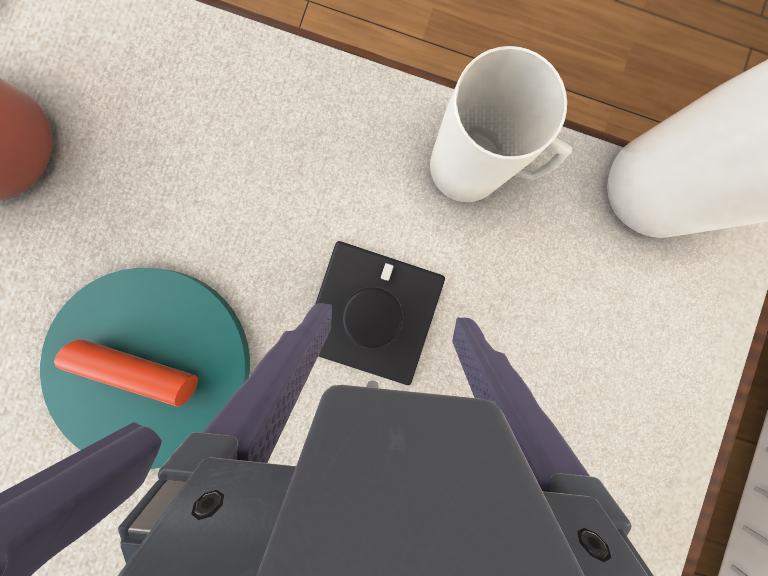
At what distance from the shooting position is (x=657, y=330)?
10.48 inches

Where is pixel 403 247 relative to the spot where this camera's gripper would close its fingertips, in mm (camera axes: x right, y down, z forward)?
(13, -60, 95)

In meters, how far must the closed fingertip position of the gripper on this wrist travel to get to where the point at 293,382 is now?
0.078

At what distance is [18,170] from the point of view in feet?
0.775

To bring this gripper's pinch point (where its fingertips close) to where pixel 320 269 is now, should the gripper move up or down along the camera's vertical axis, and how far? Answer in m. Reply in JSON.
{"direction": "up", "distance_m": 0.039}

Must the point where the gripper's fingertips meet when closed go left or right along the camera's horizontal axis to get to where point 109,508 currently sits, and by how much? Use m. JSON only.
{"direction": "left", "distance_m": 0.074}

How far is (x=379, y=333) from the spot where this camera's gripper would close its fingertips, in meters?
0.046

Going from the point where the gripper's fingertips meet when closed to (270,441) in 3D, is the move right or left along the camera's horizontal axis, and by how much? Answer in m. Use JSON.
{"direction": "left", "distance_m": 0.040}

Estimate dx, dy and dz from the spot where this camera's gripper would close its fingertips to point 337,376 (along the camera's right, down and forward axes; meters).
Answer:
(-0.049, 0.062, 0.092)

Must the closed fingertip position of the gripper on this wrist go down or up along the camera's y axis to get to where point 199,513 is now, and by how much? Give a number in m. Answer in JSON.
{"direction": "down", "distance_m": 0.017}

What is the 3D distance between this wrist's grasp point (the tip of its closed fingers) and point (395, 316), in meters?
0.044

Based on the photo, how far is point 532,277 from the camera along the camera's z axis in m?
0.264

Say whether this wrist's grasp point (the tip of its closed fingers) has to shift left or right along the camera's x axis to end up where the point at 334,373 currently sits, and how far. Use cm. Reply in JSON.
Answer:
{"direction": "left", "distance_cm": 5.2}

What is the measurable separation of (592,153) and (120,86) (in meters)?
0.454

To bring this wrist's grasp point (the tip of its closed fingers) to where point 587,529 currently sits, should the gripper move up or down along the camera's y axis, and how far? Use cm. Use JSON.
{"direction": "down", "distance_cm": 2.2}

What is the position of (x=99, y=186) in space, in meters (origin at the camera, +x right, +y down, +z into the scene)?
(-0.266, -0.095, 0.257)

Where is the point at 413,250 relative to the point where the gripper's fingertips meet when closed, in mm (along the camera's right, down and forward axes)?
(23, -57, 95)

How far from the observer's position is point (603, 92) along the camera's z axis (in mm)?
1036

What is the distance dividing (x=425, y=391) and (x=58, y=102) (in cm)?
43.8

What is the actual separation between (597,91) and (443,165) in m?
1.283
